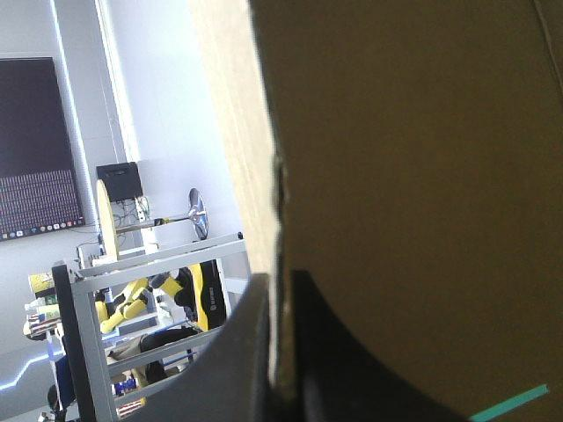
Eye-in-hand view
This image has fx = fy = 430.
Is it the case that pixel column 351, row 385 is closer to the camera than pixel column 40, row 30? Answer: yes
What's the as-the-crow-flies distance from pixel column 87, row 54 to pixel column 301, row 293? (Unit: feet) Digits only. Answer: 17.3
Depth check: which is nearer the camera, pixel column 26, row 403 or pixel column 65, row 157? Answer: pixel column 26, row 403
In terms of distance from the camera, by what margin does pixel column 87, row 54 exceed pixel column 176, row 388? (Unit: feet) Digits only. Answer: 15.2
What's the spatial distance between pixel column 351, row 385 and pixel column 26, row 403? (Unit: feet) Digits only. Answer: 15.2
